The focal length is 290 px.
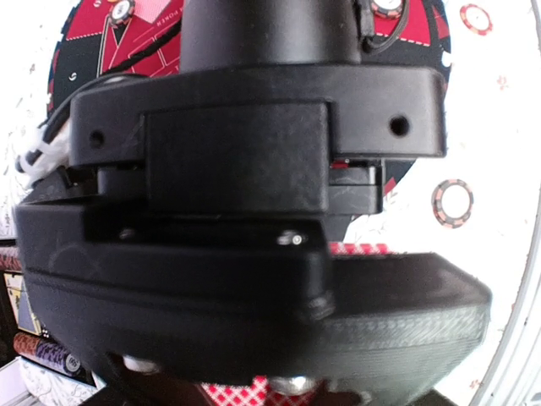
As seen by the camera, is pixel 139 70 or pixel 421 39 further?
pixel 139 70

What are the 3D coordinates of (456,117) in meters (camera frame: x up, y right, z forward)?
(0.072, 0.168, 0.213)

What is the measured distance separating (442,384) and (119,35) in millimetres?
527

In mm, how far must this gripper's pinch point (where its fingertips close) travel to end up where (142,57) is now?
297

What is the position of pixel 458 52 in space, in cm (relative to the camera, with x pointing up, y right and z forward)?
(13.9, 18.1, 20.8)

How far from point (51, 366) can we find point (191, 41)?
0.44 meters

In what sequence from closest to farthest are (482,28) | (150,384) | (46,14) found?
(150,384) < (482,28) < (46,14)

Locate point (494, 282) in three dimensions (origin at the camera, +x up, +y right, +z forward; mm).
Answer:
(-79, 216, 210)

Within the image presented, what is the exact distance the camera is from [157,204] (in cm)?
5.0

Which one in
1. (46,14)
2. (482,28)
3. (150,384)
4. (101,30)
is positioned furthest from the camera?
(46,14)

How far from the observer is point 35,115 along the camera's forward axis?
305mm

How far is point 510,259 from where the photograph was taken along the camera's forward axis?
0.675 feet

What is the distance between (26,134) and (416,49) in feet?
1.63

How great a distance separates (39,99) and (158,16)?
0.22 metres

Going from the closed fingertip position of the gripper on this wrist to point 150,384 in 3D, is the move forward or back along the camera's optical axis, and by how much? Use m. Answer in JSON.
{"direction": "back", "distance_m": 0.044}

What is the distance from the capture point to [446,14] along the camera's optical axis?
0.21m

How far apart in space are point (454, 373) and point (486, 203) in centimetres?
17.7

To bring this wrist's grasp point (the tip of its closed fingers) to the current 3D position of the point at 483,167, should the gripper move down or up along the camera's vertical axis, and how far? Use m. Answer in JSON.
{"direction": "up", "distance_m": 0.081}

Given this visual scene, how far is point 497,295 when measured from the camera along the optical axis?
0.684ft

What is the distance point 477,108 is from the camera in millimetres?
208

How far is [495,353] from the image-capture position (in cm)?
20.8

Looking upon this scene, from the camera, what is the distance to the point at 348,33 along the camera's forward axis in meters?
0.07

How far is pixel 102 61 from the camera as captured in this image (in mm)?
276

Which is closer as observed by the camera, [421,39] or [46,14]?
[421,39]

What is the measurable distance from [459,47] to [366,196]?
245 millimetres

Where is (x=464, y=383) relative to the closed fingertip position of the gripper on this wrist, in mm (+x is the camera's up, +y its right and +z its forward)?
(-146, 210, 121)
